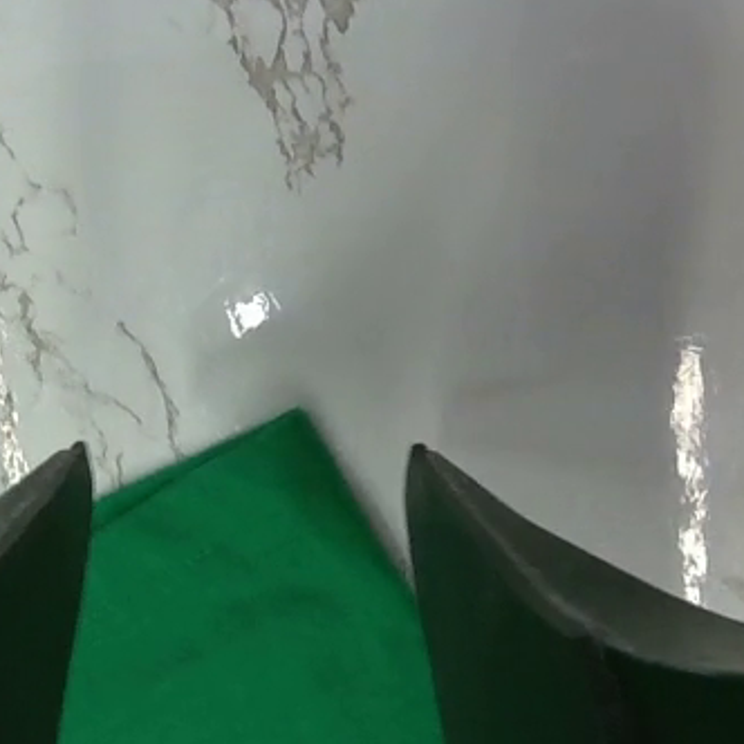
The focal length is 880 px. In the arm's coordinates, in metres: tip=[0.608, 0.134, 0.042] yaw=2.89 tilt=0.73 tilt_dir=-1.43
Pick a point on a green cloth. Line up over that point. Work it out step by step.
Green cloth: pixel (249, 742)
Going straight down, the gripper lands at: (284, 437)
Offset right in the image ≈ -0.009 m
Offset up in the image ≈ -0.071 m
Image right, in the arm's axes = (cos(yaw), sin(yaw)) = (cos(2.89), sin(2.89)) = (-0.969, 0.249)
Image up, in the arm's axes = (-sin(yaw), cos(yaw)) = (-0.249, -0.969)
Move = offset right × image right + offset up × image up = -0.009 × (-0.969, 0.249) + (-0.071) × (-0.249, -0.969) = (0.026, 0.067) m
New position = tip + move = (0.608, 0.134) + (0.026, 0.067) = (0.634, 0.201) m
Length of the move = √(0.026² + 0.067²) = 0.072 m
Lined up to begin with (within 0.02 m)? 0.072 ≥ 0.02, so no
